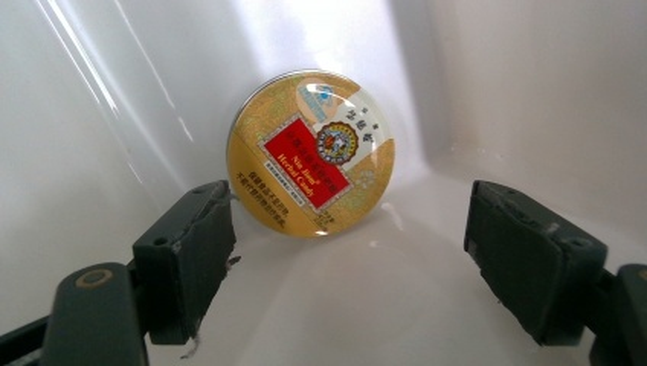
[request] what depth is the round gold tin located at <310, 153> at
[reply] 133 millimetres.
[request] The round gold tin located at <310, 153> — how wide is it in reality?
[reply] 67 millimetres.
